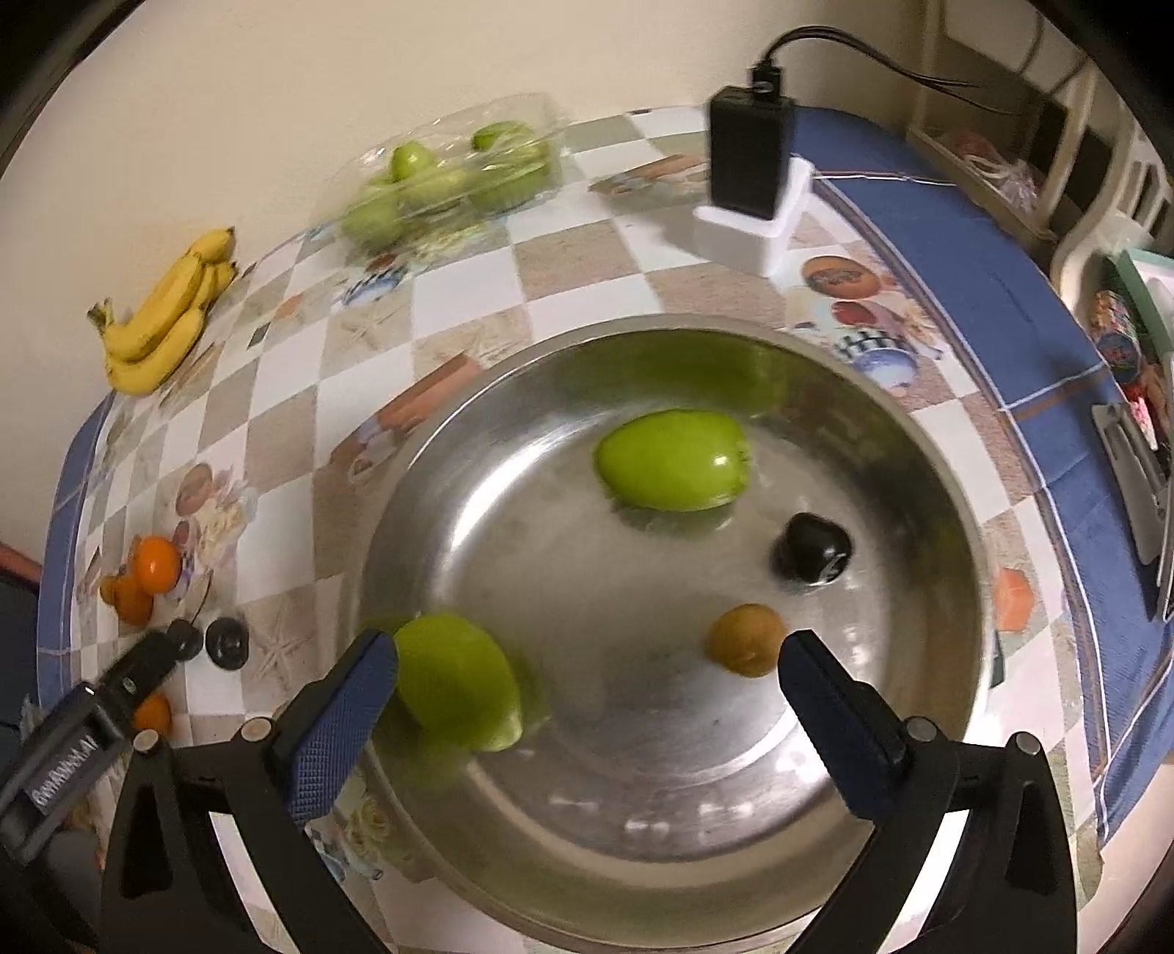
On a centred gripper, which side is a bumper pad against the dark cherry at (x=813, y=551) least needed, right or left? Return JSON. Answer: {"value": "left"}
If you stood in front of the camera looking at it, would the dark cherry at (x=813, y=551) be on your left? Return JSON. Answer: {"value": "yes"}
